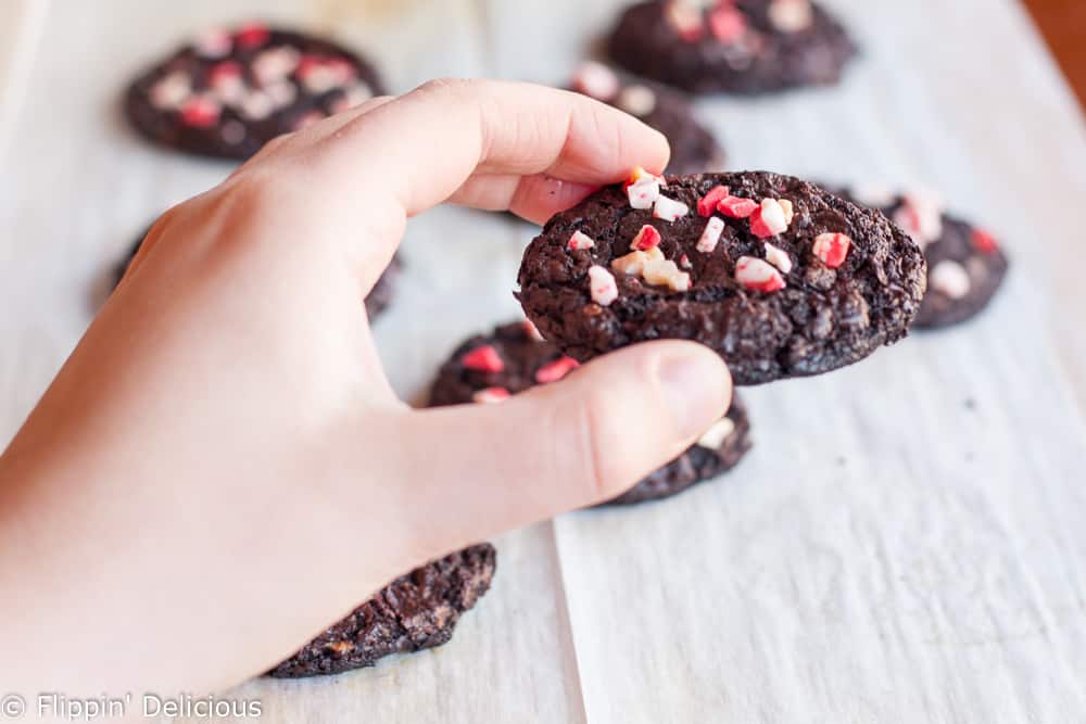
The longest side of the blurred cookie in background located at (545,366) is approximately 0.065 m.
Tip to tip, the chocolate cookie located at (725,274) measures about 0.066 m.
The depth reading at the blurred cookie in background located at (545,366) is 0.374 m.
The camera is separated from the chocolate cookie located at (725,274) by 0.279 m.
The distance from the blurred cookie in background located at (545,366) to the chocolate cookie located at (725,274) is 0.101 m.
